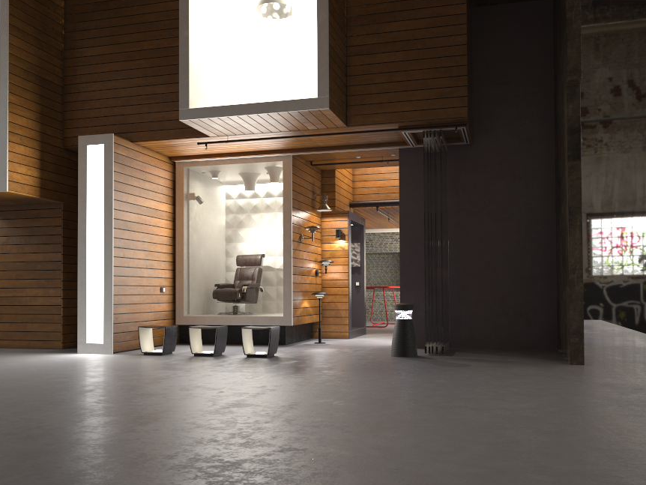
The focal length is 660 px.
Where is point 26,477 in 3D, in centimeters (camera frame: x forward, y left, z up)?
(300, 136, -107)

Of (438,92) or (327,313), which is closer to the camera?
(438,92)

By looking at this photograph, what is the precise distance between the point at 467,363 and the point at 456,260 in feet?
8.30

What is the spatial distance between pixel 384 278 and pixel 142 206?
11.6 metres

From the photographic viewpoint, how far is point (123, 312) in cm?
948

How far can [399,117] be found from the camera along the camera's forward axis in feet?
28.9

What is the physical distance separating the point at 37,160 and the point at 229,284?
380 cm

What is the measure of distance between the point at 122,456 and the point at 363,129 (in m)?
6.54

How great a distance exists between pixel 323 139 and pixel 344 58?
49.9 inches

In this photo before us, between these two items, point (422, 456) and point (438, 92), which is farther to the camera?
point (438, 92)

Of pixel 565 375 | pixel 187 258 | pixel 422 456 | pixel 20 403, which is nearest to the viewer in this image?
pixel 422 456

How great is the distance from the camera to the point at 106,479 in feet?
9.68

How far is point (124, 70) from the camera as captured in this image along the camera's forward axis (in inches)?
395

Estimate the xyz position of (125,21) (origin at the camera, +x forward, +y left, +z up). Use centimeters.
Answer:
(1005, 293, 327)

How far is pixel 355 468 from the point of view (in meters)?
3.11

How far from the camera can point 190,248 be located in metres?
11.2

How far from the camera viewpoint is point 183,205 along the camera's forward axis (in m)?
11.0

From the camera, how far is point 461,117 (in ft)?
28.3

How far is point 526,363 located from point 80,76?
7629 millimetres

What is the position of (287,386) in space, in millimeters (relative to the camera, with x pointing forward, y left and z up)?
(5883, 318, -1287)

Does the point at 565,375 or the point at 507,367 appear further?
the point at 507,367

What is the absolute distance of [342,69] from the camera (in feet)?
29.2

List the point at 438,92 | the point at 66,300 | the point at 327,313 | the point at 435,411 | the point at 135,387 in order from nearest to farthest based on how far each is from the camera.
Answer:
the point at 435,411, the point at 135,387, the point at 438,92, the point at 66,300, the point at 327,313
